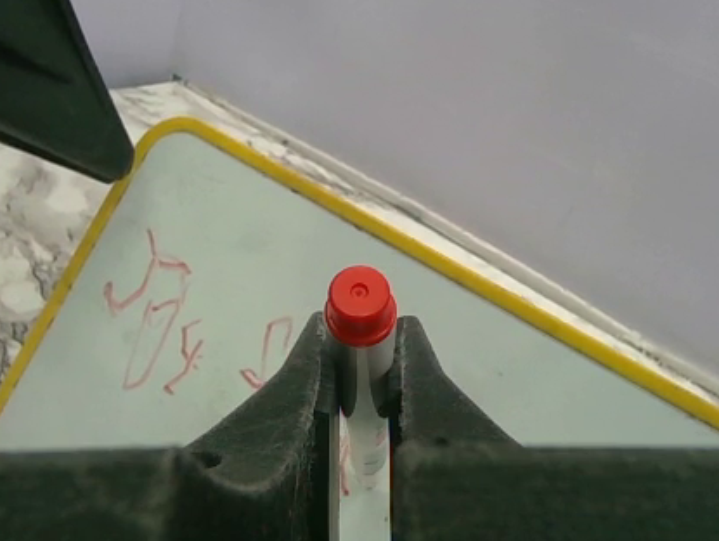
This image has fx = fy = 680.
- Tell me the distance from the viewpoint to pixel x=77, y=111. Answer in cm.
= 23.1
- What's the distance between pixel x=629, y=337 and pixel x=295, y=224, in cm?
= 47.5
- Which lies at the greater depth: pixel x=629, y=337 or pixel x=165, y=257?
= pixel x=629, y=337
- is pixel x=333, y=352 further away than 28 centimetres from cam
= No
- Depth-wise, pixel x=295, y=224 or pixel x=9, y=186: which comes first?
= pixel x=295, y=224
